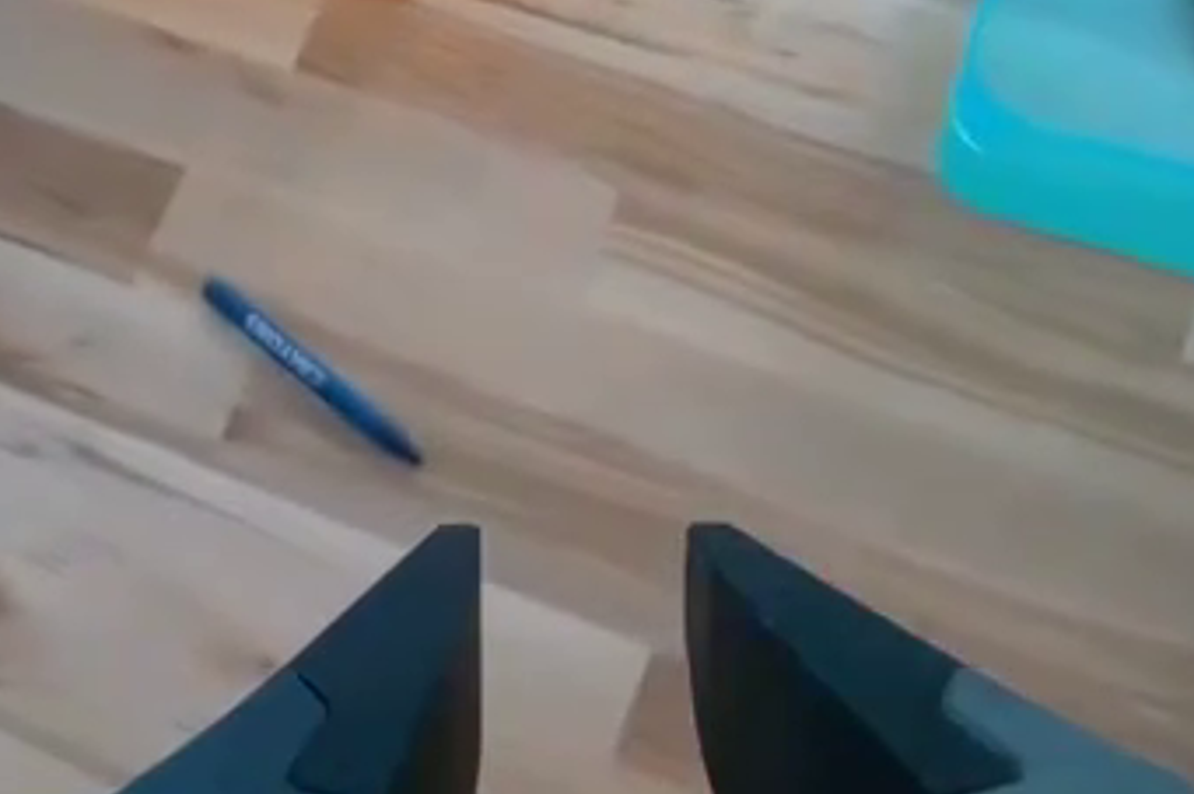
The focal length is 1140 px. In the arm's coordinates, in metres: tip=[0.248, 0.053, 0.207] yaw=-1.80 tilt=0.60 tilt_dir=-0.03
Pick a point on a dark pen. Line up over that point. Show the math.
Dark pen: pixel (309, 376)
Going straight down, the gripper lands at: (637, 620)
Offset right in the image ≈ -0.099 m
Offset up in the image ≈ 0.075 m
Image right, in the arm's axes = (cos(yaw), sin(yaw)) = (cos(-1.80), sin(-1.80)) = (-0.227, -0.974)
Image up, in the arm's axes = (-sin(yaw), cos(yaw)) = (0.974, -0.227)
Move = offset right × image right + offset up × image up = -0.099 × (-0.227, -0.974) + 0.075 × (0.974, -0.227) = (0.096, 0.079) m
Target = tip + move = (0.248, 0.053) + (0.096, 0.079) = (0.344, 0.132) m
Length of the move = √(0.096² + 0.079²) = 0.124 m
Lined up to begin with (within 0.02 m)? 0.124 ≥ 0.02, so no
